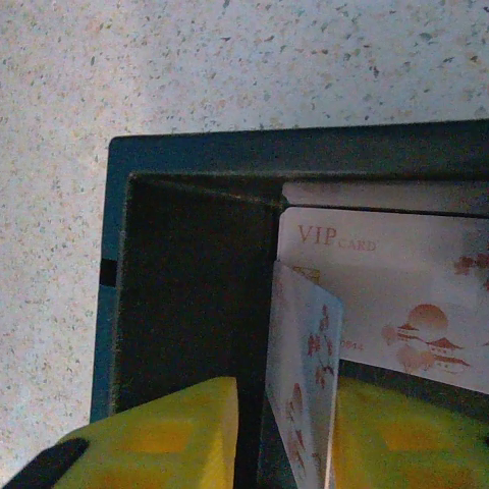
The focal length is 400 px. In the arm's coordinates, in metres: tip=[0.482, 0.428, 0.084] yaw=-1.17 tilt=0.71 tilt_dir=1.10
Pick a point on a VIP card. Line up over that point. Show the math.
VIP card: at (428, 307)
Where the gripper would land: (304, 384)
Error right in the picture: about 0.024 m
Error up in the picture: about 0.017 m
Picture right, in the arm's axes = (cos(yaw), sin(yaw)) = (cos(-1.17), sin(-1.17)) = (0.390, -0.921)
Picture up, in the arm's axes = (-sin(yaw), cos(yaw)) = (0.921, 0.390)
Move = error right * picture right + error up * picture up = 0.024 * (0.390, -0.921) + 0.017 * (0.921, 0.390) = (0.025, -0.015) m
Target = tip + move = (0.482, 0.428) + (0.025, -0.015) = (0.507, 0.413) m
Distance to move = sqrt(0.025^2 + (-0.015)^2) = 0.029 m
Lined up before moving (within 0.02 m)? 0.029 >= 0.02, so no
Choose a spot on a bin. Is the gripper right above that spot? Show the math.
Bin: at (184, 286)
Where the gripper would land: (304, 384)
Error right in the picture: about -0.038 m
Error up in the picture: about 0.025 m
Picture right, in the arm's axes = (cos(yaw), sin(yaw)) = (cos(-1.17), sin(-1.17)) = (0.390, -0.921)
Picture up, in the arm's axes = (-sin(yaw), cos(yaw)) = (0.921, 0.390)
Move = error right * picture right + error up * picture up = -0.038 * (0.390, -0.921) + 0.025 * (0.921, 0.390) = (0.008, 0.045) m
Target = tip + move = (0.482, 0.428) + (0.008, 0.045) = (0.490, 0.473) m
Distance to move = sqrt(0.008^2 + 0.045^2) = 0.046 m
Lined up (within 0.02 m)? 0.046 >= 0.02, so no
